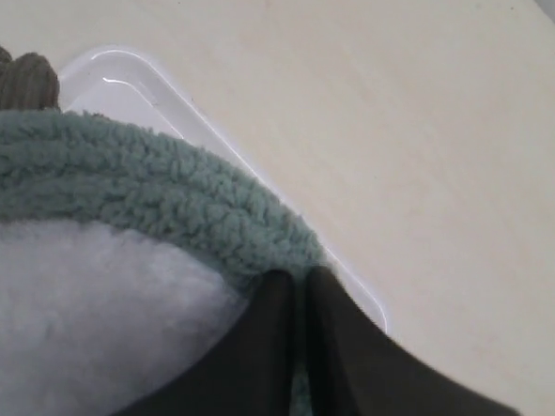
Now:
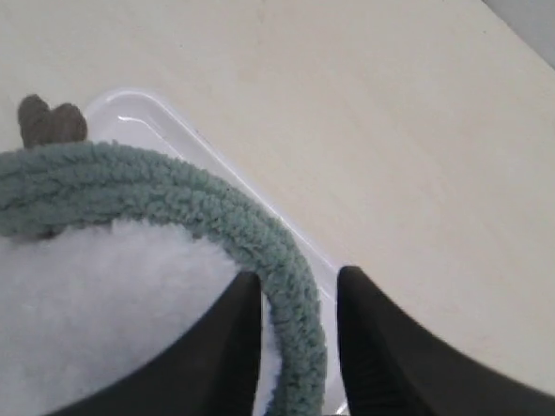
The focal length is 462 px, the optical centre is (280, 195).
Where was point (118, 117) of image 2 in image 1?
[103, 79]
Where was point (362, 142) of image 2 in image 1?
[373, 122]
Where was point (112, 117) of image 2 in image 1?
[96, 79]
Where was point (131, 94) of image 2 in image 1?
[119, 53]
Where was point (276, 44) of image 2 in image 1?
[284, 6]
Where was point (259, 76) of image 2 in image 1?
[264, 42]
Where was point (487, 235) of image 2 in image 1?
[499, 229]
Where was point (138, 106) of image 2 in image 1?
[126, 67]
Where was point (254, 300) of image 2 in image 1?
on the gripper
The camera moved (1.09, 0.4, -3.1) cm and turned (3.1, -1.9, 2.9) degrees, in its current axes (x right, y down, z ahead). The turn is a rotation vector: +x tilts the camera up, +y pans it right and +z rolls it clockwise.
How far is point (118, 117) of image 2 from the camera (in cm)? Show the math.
Same point in image 1: (103, 79)
Lens distortion: small
With the camera's turn undone = (103, 79) rotated by (-3.1, 1.9, -2.9) degrees = (117, 115)
Shift in y = 115 - 117 = -2 px, too small to triangulate
Depth ≈ 32.3 cm
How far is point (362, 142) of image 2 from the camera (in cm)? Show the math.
Same point in image 1: (373, 122)
Lens distortion: small
With the camera's turn undone = (373, 122) rotated by (-3.1, 1.9, -2.9) degrees = (385, 142)
Shift in x = 385 - 362 = 23 px
Pixels from centre = 385 - 280 = 105 px
Depth = (focal length · move right - pixels from centre · move ahead) / shift = (462 · 1.09 - 105 · (-3.1)) / 23 = (503.58 - (-325.5)) / 23 = 829.08 / 23 = 36.0 cm
